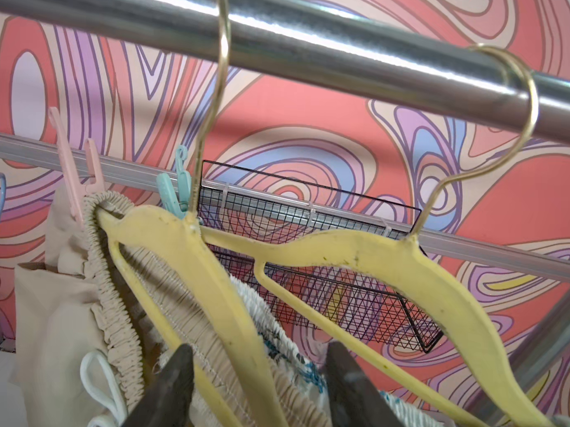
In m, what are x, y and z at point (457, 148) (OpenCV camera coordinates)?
(0.281, -0.102, 0.483)

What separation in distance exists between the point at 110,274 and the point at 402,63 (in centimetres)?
17.2

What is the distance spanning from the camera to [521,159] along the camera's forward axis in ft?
1.621

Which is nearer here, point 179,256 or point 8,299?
point 179,256

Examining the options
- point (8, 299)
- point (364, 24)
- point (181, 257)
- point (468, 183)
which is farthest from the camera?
point (8, 299)

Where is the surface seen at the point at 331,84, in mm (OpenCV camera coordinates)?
(15, -40, 93)

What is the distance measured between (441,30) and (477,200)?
0.905 ft

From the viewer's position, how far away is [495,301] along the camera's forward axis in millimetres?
622

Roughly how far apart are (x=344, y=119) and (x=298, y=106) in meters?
0.077

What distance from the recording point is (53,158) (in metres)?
0.402

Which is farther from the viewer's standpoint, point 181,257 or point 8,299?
point 8,299

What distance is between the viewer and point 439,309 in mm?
138

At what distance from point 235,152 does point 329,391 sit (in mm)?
407

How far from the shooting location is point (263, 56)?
0.082 m

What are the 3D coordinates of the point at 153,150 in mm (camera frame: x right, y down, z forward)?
(-223, -100, 446)

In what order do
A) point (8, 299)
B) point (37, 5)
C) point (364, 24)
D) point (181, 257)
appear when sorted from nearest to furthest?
1. point (37, 5)
2. point (364, 24)
3. point (181, 257)
4. point (8, 299)

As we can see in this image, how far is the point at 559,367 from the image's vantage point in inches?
25.35

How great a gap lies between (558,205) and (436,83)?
0.606m

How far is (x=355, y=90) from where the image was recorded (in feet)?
0.314

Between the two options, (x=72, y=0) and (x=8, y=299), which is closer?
(x=72, y=0)

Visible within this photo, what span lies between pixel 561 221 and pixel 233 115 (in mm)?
607

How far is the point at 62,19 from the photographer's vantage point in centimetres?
6.7

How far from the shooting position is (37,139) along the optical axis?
0.412 metres
